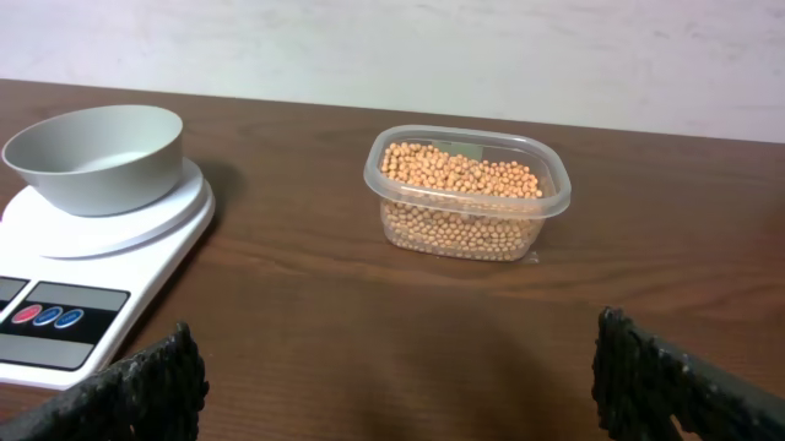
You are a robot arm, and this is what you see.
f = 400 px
1. Looking at this photo's reflection in a mirror, which side of the picture is the scale at x=88, y=267 on, left or right?
Right
2. The empty-looking bowl at x=96, y=157 would vanish from the frame earliest under a pan in which direction, right or left?
Right
3. If the image were rotated by four quarter turns, would the scale at x=88, y=267 sit on the right or left?
Left
